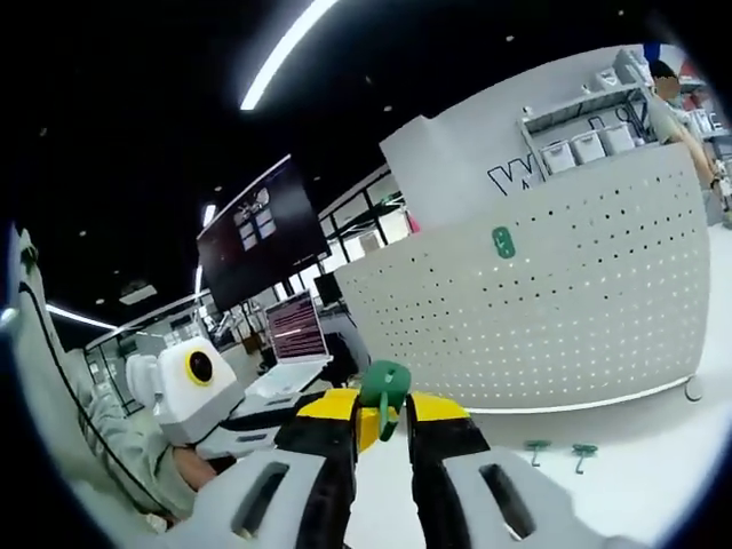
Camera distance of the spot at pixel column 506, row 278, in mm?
Roughly 308 mm.
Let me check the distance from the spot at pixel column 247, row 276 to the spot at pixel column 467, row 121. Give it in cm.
Roughly 277.6 cm in a straight line.
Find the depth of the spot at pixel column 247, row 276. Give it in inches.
The camera is 29.8 in from the spot at pixel column 247, row 276.
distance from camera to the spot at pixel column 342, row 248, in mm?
Around 4881 mm.
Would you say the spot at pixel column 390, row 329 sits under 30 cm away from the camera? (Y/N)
N
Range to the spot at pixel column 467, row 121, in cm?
Roughly 223.0 cm from the viewpoint.
